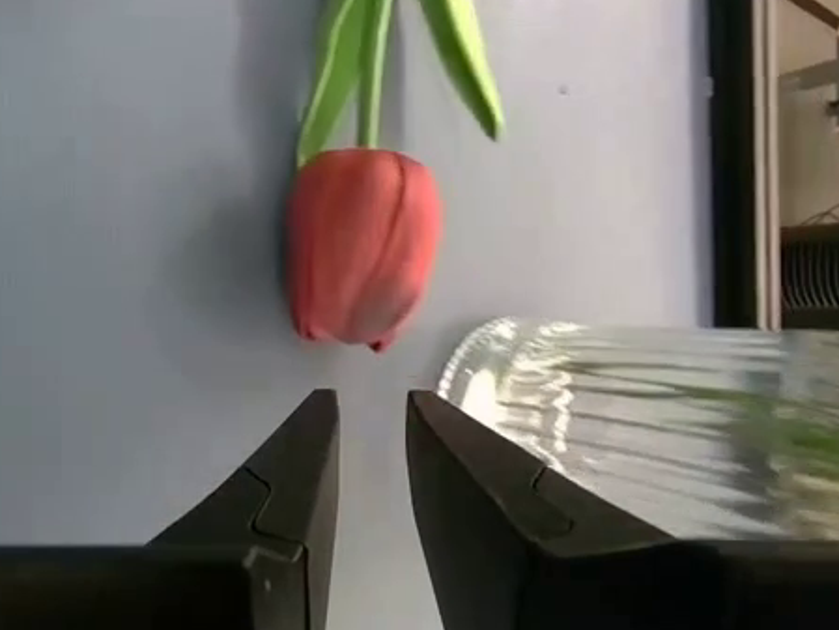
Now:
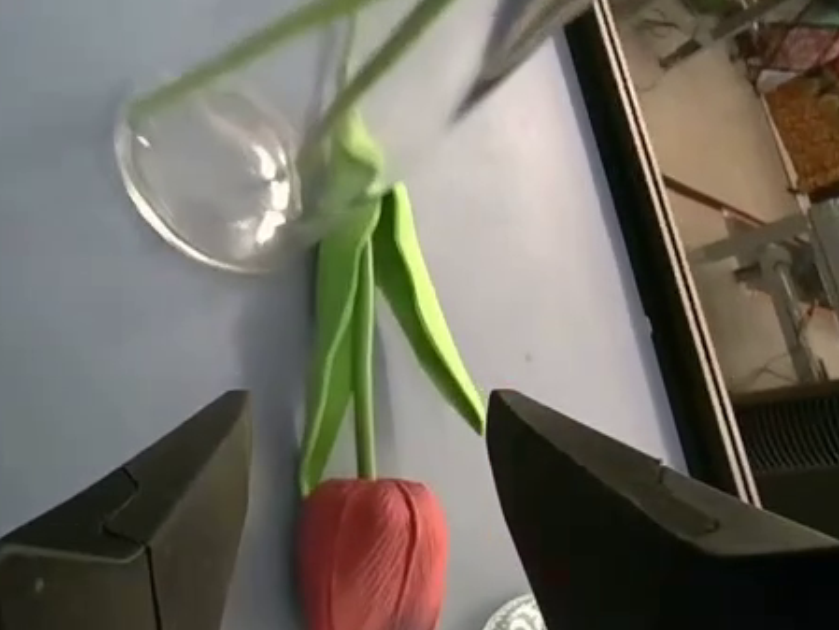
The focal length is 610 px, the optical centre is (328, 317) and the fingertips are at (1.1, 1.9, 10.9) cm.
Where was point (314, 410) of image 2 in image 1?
[317, 79]
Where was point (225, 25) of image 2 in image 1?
out of view
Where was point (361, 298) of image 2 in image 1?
out of view
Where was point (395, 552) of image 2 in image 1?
[380, 217]
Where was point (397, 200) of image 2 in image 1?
out of view
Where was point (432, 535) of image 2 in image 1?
[422, 209]
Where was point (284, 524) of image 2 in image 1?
[276, 197]
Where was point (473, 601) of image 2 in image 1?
[457, 316]
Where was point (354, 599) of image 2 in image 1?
[335, 259]
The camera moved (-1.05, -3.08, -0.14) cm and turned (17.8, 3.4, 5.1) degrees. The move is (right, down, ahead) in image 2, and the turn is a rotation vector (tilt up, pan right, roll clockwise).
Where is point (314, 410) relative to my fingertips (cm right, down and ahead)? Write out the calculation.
Match in image 1: (317, 79)
Lens distortion: small
Without the rotation = (317, 79) rotated by (-17.8, -3.4, -5.1) degrees = (271, 282)
Parallax in y = 282 - 410 = -128 px
Pixels from centre = 282 - 317 = -35 px
Depth = (focal length × move down - pixels from centre × move ahead) / parallax = (610 × (-3.08) - (-35) × (-0.14)) / (-128) = (-1878.8 - 4.9) / (-128) = -1883.7 / (-128) = 14.7 cm
Right of the camera = (x - centre x) × depth / focal length = (314 - 328) × 14.7 / 610 = -0.3 cm
Down from the camera = (y - centre y) × depth / focal length = (410 - 317) × 14.7 / 610 = 2.2 cm
From the fingertips = (right, down, depth) - fingertips = (-0.3, 2.2, 14.7) - (1.1, 1.9, 10.9) = (-1.4, 0.3, 3.8) cm
Would closing now pinch that exact spot? no
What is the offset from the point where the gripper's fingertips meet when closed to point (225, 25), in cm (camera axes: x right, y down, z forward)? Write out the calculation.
Match in image 1: out of view, so can't triangulate
Estimated depth ≈ 17.8 cm
Right of the camera = (x - centre x) × depth / focal length = (225 - 328) × 17.8 / 610 = -3.0 cm
Down from the camera = (y - centre y) × depth / focal length = (25 - 317) × 17.8 / 610 = -8.5 cm
From the fingertips = (right, down, depth) - fingertips = (-3.0, -8.5, 17.8) - (1.1, 1.9, 10.9) = (-4.1, -10.4, 6.9) cm
Would closing now pinch that exact spot? no
